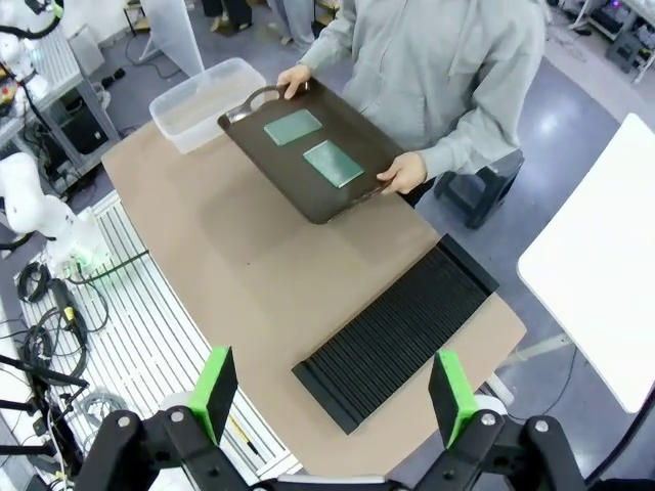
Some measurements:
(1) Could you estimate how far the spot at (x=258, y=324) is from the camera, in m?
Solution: 0.81 m
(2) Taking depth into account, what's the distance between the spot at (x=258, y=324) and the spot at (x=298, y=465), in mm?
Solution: 370 mm
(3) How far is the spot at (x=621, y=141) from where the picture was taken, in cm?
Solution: 104 cm
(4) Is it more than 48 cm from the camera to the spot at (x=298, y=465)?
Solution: Yep
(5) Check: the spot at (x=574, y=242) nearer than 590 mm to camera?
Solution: Nope
